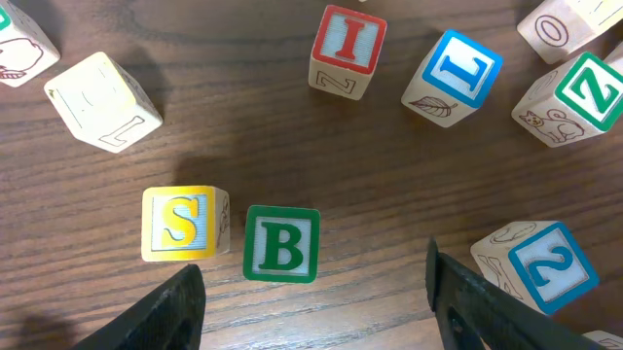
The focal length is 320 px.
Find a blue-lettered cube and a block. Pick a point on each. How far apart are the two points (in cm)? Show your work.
Blue-lettered cube: pixel (531, 259), depth ≈ 13.1 cm
Block: pixel (449, 87), depth ≈ 14.1 cm
Gap in the image plane ≈ 8.0 cm
Depth gap = 14.1 - 13.1 = 1.0 cm
Distance = √(gap in the image plane² + depth gap²) = √(8.0² + 1.0²) = 8.1 cm
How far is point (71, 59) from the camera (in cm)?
16.9
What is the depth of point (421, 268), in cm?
15.9
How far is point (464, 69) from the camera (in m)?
0.14
